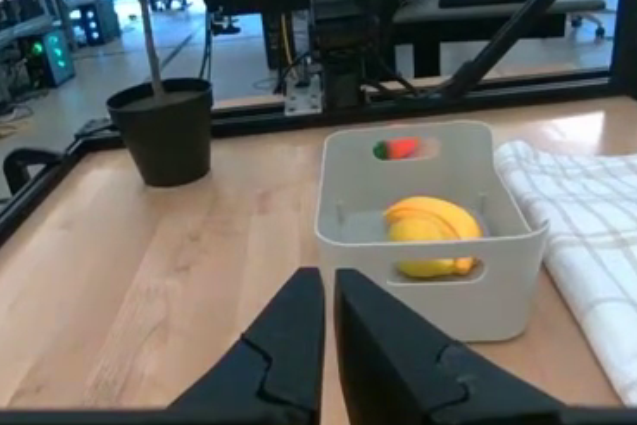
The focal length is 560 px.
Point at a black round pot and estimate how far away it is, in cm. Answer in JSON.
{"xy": [163, 126], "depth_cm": 59.7}
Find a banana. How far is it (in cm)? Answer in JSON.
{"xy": [420, 206], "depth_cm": 44.0}
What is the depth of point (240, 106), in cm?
81.3
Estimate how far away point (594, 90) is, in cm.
71.2
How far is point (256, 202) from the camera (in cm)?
57.1
